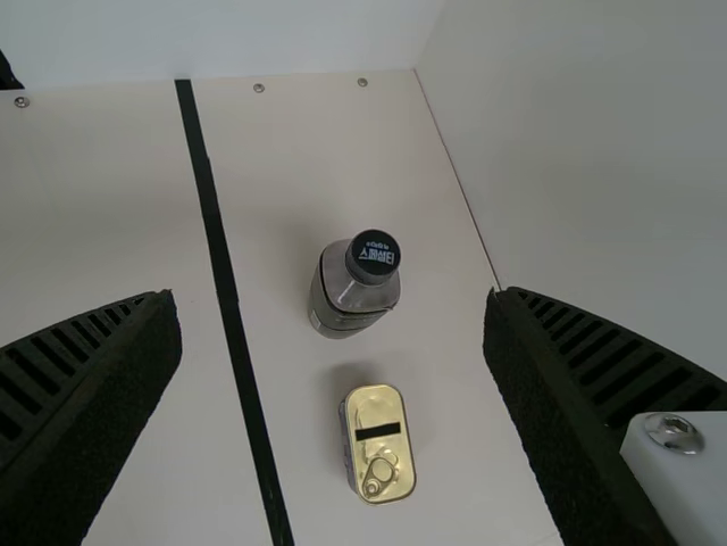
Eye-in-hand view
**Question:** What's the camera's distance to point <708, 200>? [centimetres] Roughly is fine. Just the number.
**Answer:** 32

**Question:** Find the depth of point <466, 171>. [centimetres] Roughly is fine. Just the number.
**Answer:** 57

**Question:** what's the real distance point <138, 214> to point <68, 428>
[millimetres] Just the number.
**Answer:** 453

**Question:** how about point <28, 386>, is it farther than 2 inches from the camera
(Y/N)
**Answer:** Y

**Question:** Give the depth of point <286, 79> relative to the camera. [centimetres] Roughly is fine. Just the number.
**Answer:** 58

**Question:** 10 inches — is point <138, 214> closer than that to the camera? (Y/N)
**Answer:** N

